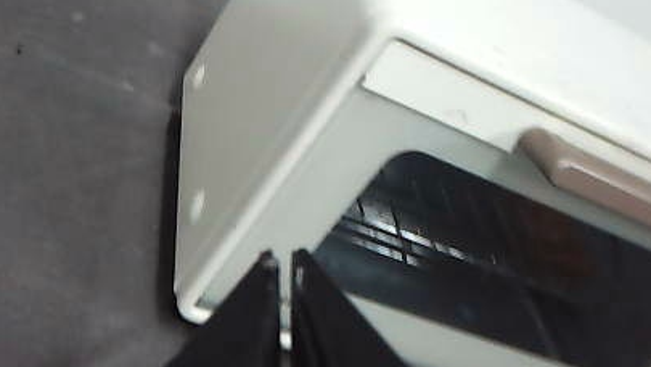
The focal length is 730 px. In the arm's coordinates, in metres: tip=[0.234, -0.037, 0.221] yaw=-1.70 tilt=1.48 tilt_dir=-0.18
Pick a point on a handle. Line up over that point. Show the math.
Handle: at (569, 168)
Where the gripper would land: below the image
Gap right in the image ~ 0.124 m
Gap up in the image ~ 0.129 m
Image right, in the arm's axes = (cos(yaw), sin(yaw)) = (cos(-1.70), sin(-1.70)) = (-0.129, -0.992)
Image up, in the arm's axes = (-sin(yaw), cos(yaw)) = (0.992, -0.129)
Move = gap right * image right + gap up * image up = 0.124 * (-0.129, -0.992) + 0.129 * (0.992, -0.129) = (0.112, -0.140) m
New position = tip + move = (0.234, -0.037) + (0.112, -0.140) = (0.346, -0.177) m
Distance to move = sqrt(0.112**2 + (-0.140)**2) = 0.179 m
Already lined up (within 0.02 m)? 0.179 >= 0.02, so no
